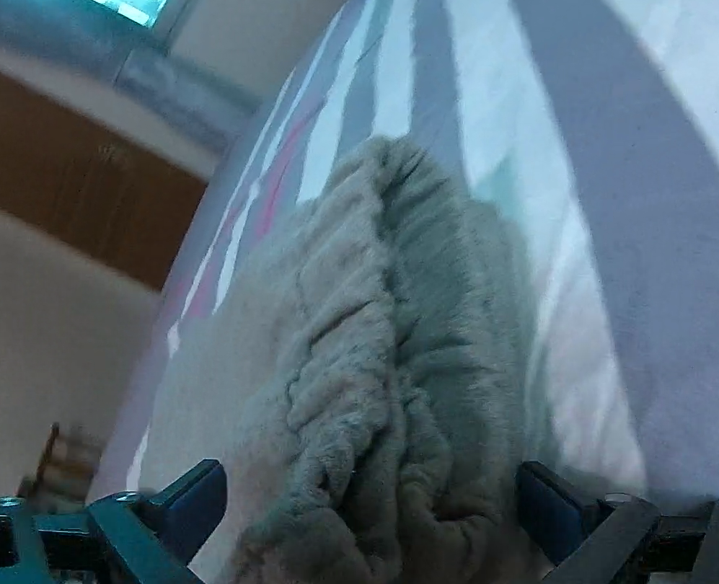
[request] the depth at the spot at (x=411, y=121)? In centimetres, please. Roughly is fine.
[reply] 40
[request] which is nearer, the spot at (x=694, y=261) or the spot at (x=189, y=82)
[reply] spot at (x=694, y=261)
[request] distance from camera to the spot at (x=6, y=435)? In centimetres, please. Roughly is fine.
[reply] 187
